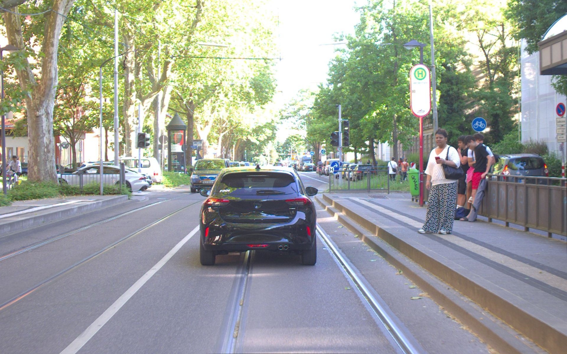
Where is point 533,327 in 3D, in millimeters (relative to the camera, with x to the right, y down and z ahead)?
(1941, 1181, 7798)

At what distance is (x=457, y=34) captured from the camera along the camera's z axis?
68.7m

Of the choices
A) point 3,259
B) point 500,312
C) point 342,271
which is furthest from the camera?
point 3,259

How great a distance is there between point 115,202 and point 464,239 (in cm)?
1855

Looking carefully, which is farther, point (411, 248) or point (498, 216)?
point (498, 216)

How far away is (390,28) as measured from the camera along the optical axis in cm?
6198

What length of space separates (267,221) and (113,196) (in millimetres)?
21965

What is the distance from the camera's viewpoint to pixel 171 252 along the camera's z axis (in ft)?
54.9

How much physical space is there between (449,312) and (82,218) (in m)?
16.9

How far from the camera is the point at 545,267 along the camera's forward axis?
1148cm

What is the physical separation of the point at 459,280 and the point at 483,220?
31.3ft

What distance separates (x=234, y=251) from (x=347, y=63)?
207 ft

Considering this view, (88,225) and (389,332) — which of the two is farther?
(88,225)

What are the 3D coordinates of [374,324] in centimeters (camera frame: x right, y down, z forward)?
(88, 142, 953)

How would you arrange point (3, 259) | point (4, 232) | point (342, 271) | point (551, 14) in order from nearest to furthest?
1. point (342, 271)
2. point (3, 259)
3. point (4, 232)
4. point (551, 14)

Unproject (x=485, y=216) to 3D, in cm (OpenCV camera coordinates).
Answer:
(407, 86, 2019)

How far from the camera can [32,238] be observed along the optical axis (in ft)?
65.2

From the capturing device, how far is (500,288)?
950 centimetres

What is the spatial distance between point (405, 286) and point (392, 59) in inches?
2098

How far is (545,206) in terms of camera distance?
16.6m

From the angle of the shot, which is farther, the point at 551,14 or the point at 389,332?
the point at 551,14

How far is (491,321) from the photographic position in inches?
341

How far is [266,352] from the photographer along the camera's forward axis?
27.0 ft
